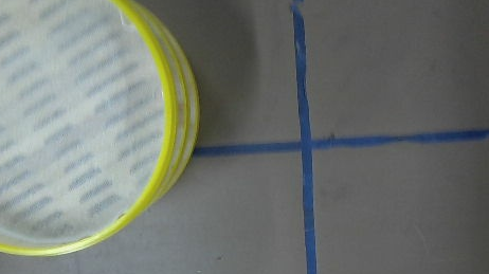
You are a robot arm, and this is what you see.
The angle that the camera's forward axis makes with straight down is 6 deg.
